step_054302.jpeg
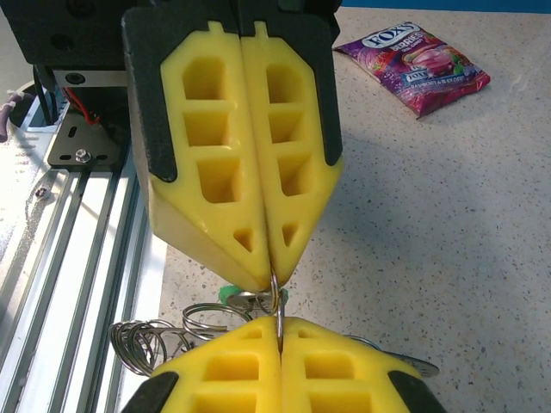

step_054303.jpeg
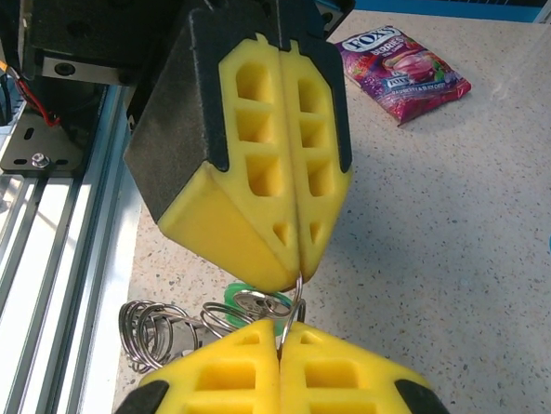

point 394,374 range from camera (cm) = 6.5
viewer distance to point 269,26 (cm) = 9.7
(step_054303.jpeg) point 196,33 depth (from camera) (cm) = 8.0
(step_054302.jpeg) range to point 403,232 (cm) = 31.7
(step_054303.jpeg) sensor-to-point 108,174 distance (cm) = 34.6
